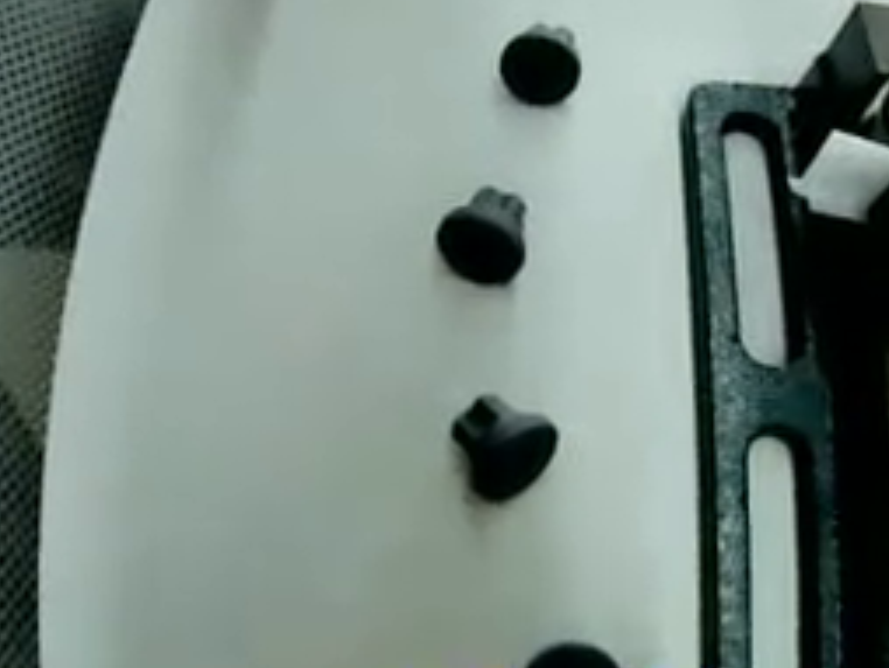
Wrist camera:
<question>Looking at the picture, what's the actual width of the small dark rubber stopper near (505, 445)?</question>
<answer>About 18 mm.</answer>
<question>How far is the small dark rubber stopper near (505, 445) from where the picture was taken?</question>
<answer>About 132 mm.</answer>
